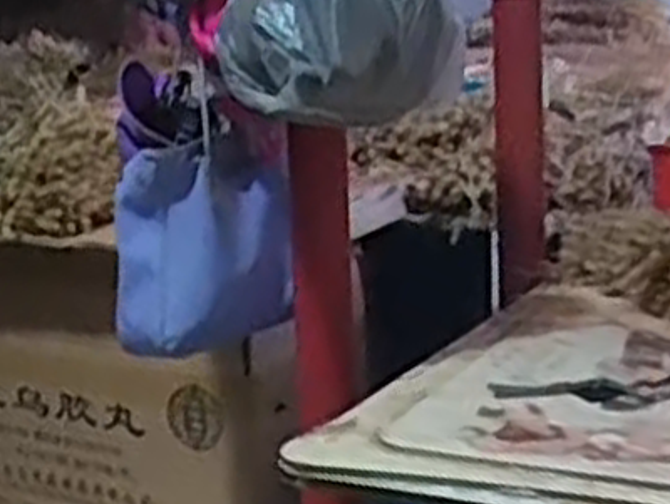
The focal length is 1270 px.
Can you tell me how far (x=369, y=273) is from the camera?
225.6cm

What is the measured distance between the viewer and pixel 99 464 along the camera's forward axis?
6.756ft

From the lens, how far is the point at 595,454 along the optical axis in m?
1.191

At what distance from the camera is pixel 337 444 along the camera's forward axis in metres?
1.209

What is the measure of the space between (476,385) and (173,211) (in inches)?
17.69

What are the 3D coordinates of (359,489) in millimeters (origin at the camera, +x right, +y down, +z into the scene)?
(22, 216, 1163)

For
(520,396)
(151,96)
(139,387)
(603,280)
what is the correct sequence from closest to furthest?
(520,396), (151,96), (603,280), (139,387)

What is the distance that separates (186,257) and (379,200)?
0.757m

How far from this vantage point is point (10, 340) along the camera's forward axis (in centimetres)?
215.9

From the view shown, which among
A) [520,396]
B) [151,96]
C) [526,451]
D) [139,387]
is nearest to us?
[526,451]

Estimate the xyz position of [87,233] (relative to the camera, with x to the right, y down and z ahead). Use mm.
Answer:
(-386, -29, 1968)

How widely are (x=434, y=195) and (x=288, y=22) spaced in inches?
42.32

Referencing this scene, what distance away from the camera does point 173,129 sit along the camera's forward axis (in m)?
1.636

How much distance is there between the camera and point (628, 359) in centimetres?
149.0

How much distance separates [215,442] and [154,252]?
1.594 feet

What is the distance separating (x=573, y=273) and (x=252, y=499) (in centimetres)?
60.1

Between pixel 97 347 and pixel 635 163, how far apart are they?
47.18 inches

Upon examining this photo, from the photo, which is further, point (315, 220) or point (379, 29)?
point (315, 220)

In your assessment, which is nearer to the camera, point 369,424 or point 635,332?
point 369,424

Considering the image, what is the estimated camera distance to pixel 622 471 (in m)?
1.142

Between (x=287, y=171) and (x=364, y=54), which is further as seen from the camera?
(x=287, y=171)

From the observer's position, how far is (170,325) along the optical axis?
1.627 metres

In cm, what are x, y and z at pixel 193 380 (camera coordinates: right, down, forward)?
(-22.4, 20.4, 201.2)
